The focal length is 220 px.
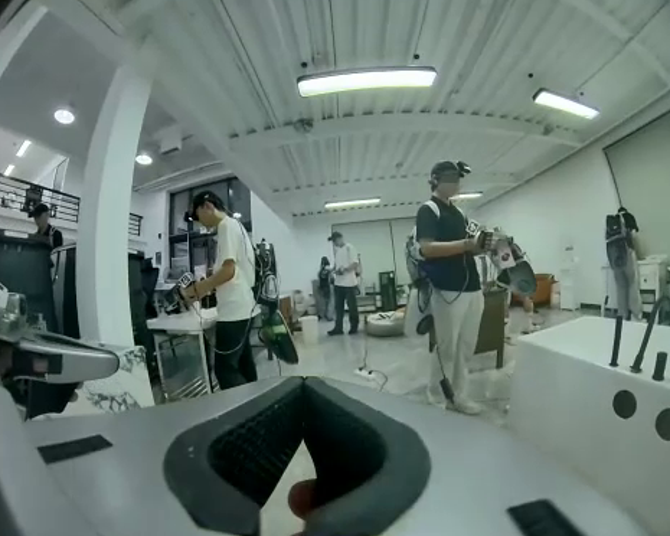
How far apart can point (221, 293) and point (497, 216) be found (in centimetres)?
566.7

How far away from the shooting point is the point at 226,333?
114.1 cm

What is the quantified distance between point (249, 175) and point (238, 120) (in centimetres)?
105.5

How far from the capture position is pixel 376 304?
551.9cm

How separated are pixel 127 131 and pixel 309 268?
486.1cm

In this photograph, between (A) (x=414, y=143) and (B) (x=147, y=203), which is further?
(B) (x=147, y=203)

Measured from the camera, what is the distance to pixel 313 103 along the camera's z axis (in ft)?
6.82

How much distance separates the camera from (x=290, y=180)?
395.8cm

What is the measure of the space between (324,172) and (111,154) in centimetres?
339.2

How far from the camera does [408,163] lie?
369.7cm

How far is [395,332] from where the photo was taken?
332.7cm

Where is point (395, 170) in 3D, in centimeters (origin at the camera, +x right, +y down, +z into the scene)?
(118.6, -184.7, 398.3)

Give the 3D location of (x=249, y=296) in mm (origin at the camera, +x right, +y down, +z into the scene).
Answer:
(-509, 171, 1240)

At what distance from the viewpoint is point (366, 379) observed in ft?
6.47

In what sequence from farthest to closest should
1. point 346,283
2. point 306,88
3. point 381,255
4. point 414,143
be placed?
point 381,255
point 346,283
point 414,143
point 306,88

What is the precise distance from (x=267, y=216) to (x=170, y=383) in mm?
4972

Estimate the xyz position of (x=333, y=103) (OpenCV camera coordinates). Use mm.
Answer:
(33, -1848, 2125)

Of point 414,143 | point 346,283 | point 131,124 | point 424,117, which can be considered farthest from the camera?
point 346,283

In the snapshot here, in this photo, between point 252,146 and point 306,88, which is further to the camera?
point 252,146

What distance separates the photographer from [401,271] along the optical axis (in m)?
5.55

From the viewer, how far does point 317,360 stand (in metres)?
2.57

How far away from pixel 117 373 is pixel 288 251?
526.8cm

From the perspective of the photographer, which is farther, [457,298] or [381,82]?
[381,82]
